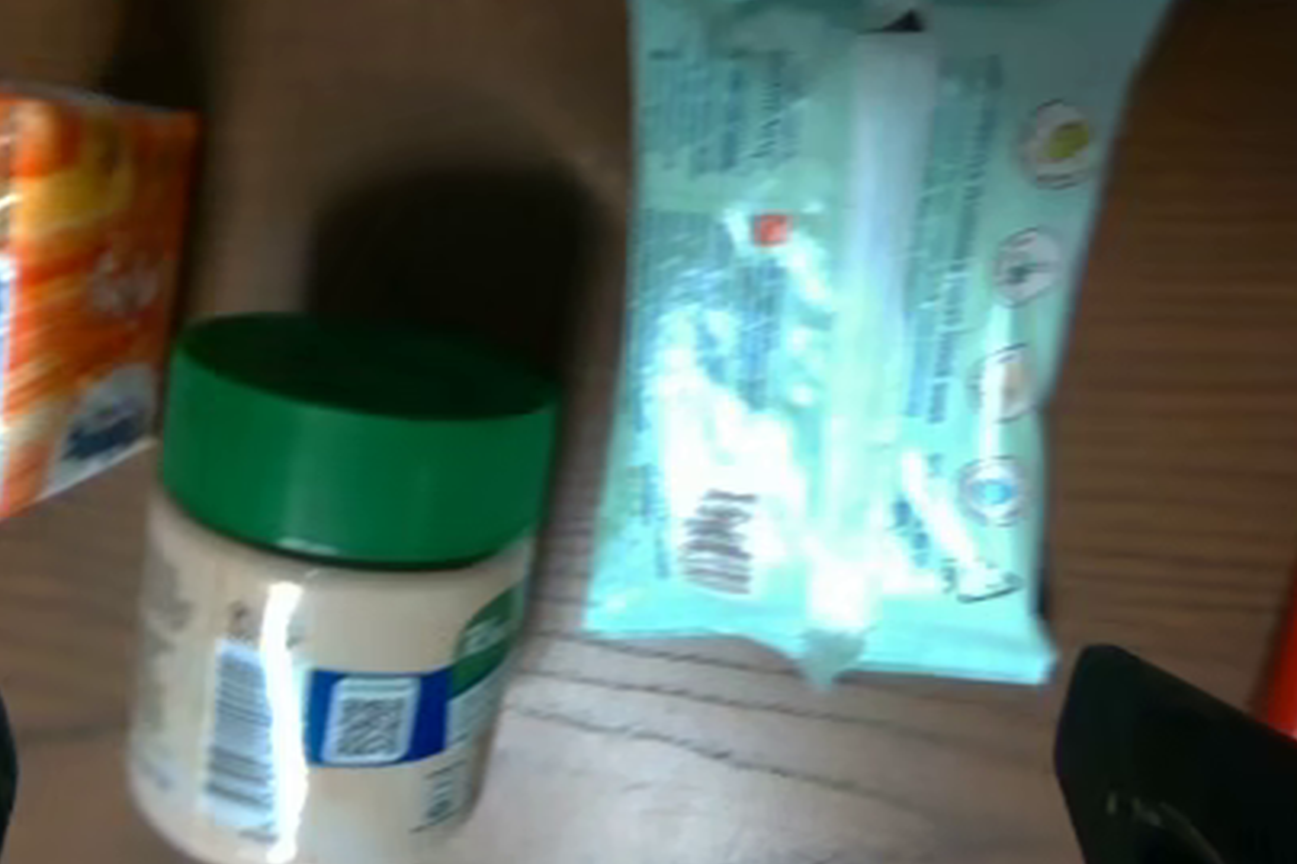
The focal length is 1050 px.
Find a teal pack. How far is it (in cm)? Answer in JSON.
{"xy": [884, 97], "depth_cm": 15.9}
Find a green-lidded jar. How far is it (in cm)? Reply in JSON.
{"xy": [354, 457], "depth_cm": 15.1}
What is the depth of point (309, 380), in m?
0.162
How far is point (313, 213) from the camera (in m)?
0.213
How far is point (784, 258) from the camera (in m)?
0.170
